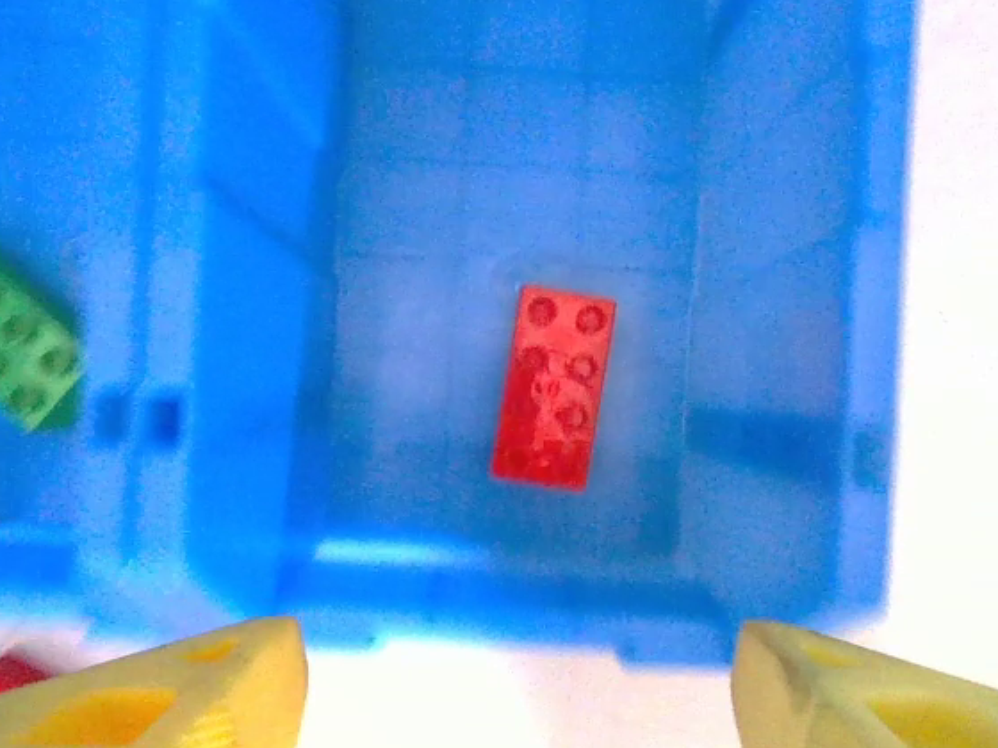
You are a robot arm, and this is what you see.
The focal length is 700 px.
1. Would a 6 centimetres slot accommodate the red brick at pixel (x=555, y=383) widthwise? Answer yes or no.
Yes.
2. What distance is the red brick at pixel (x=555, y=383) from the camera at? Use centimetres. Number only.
23
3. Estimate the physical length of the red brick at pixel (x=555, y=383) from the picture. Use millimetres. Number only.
64
